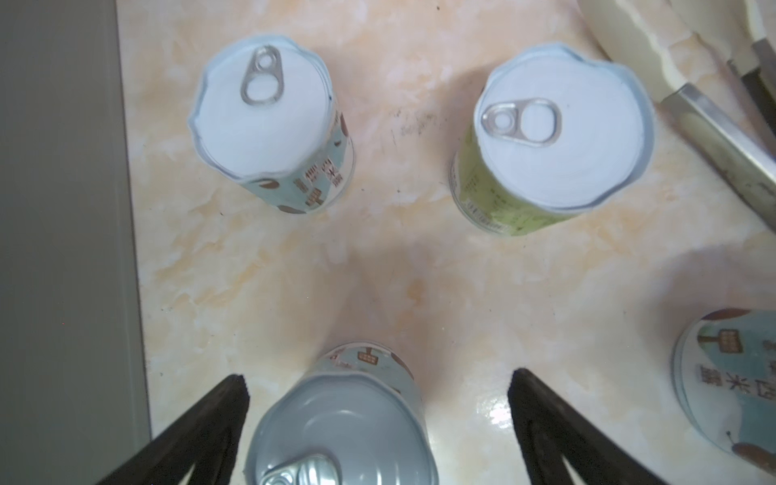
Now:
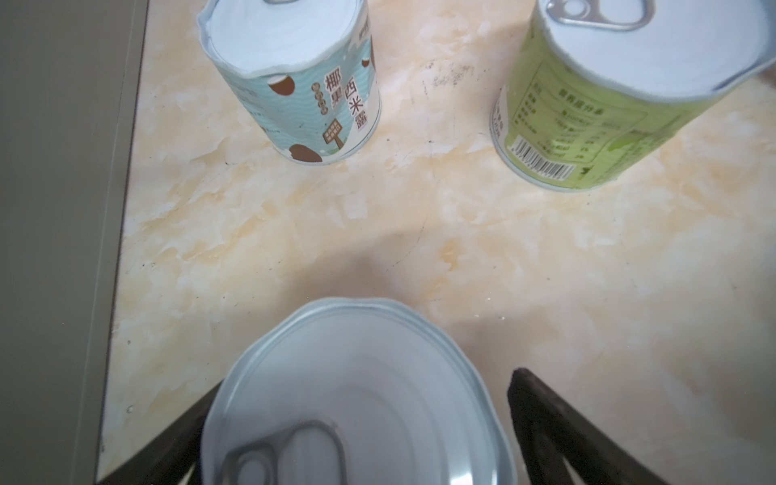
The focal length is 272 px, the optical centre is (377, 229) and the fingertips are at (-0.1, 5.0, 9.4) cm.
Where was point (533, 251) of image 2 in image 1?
[480, 287]
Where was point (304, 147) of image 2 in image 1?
[290, 207]
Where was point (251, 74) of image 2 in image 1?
[243, 178]
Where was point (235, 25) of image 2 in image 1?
[223, 124]
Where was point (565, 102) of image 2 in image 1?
[495, 196]
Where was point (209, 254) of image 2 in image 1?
[217, 298]
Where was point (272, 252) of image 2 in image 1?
[271, 295]
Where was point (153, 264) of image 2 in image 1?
[170, 308]
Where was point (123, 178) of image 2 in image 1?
[129, 229]
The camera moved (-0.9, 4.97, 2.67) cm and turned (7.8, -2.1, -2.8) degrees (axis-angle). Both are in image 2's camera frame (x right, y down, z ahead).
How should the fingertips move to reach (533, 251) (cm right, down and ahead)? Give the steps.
In image 1: (480, 287)
Lens distortion: small
With the camera's turn undone = (480, 287) rotated by (-7.8, 2.1, 2.8) degrees = (492, 334)
Shift in y = 334 - 251 = 83 px
Pixels from centre = 334 - 229 = 105 px
Depth = (focal length × move down - pixels from centre × move ahead) / shift = (272 × 4.97 - 105 × 2.67) / 83 = (1351.84 - 280.35) / 83 = 1071.49 / 83 = 12.9 cm
Right of the camera = (x - centre x) × depth / focal length = (533 - 377) × 12.9 / 272 = 7.4 cm
Down from the camera = (y - centre y) × depth / focal length = (251 - 229) × 12.9 / 272 = 1.0 cm
From the fingertips = (right, down, depth) - fingertips = (7.4, 1.0, 12.9) - (-0.1, 5.0, 9.4) = (7.5, -4.0, 3.5) cm
If I closed now, would that point be between the fingertips? no
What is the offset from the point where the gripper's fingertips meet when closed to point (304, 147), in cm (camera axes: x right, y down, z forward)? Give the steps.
In image 1: (290, 207)
Lens distortion: small
With the camera's turn undone = (290, 207) rotated by (-7.8, 2.1, 2.8) degrees = (301, 240)
Shift in y = 240 - 147 = 93 px
Pixels from centre = 240 - 229 = 11 px
Depth = (focal length × move down - pixels from centre × move ahead) / shift = (272 × 4.97 - 11 × 2.67) / 93 = (1351.84 - 29.37) / 93 = 1322.47 / 93 = 14.2 cm
Right of the camera ≈ -3.8 cm
Down from the camera ≈ -4.0 cm
From the fingertips = (right, down, depth) - fingertips = (-3.8, -4.0, 14.2) - (-0.1, 5.0, 9.4) = (-3.7, -9.0, 4.8) cm
If I closed now, would that point be between the fingertips? no
